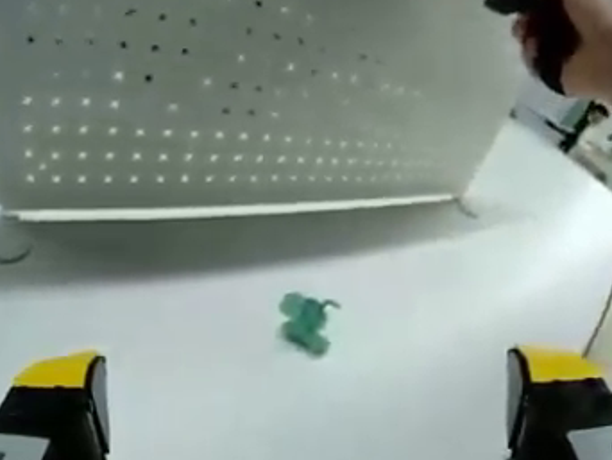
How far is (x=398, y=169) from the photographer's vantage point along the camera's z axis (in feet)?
1.72

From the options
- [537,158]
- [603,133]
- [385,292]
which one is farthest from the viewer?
[603,133]

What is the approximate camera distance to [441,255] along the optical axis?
0.51 m

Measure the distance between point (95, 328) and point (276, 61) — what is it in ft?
0.91

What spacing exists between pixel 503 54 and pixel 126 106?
1.656ft

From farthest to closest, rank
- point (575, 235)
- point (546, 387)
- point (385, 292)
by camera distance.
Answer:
point (575, 235) > point (385, 292) > point (546, 387)

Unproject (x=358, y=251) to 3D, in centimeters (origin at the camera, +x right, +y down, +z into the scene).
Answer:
(6.4, 2.7, 46.1)

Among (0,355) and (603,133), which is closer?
(0,355)

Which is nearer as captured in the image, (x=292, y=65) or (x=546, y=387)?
(x=546, y=387)

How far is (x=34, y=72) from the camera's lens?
0.721 ft

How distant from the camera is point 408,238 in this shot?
51.9 cm

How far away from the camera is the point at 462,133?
54.5 cm

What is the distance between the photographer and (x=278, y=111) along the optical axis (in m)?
0.36

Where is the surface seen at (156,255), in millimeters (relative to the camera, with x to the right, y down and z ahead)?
(-142, 27, 345)

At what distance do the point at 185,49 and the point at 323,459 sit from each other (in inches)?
13.28

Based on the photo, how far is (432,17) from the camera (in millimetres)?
359

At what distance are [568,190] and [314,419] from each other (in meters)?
1.23

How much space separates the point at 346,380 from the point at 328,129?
0.26m

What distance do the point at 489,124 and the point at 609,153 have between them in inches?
135.43

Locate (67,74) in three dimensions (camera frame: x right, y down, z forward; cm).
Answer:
(-18.8, -11.5, 23.6)

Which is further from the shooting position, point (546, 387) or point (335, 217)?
point (335, 217)

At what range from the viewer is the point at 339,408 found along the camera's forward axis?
289 mm

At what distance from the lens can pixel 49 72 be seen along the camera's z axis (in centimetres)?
22.7
